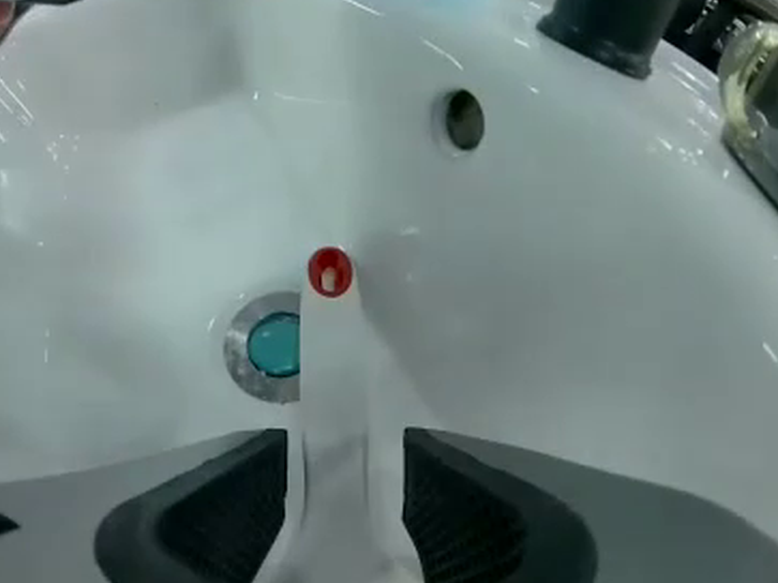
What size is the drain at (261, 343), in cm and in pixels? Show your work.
Physical size ≈ 5.4 cm
Edge pixels: (261, 296), (261, 399)
Size in the image = 399 − 296 = 103 px
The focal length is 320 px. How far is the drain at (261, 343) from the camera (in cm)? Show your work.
Depth = focal length × physical size ÷ size in the image = 320 × 5.4 ÷ 103 = 16.8 cm
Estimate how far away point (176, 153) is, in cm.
22.2
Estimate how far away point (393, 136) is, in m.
0.12
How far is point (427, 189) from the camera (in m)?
0.12
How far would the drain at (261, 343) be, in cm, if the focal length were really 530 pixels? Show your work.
Depth = focal length × physical size ÷ size in the image = 530 × 5.4 ÷ 103 = 27.8 cm
